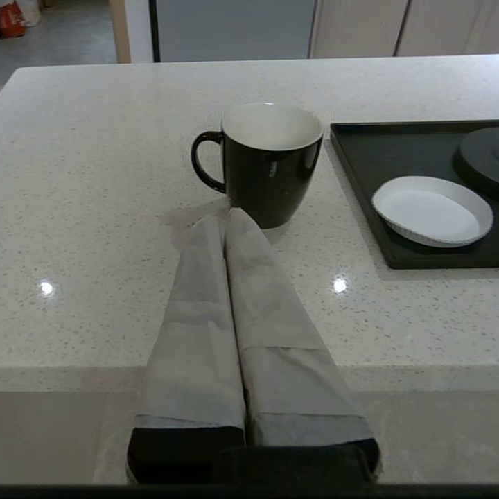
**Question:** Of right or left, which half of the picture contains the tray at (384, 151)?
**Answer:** right

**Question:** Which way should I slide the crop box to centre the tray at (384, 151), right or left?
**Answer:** right

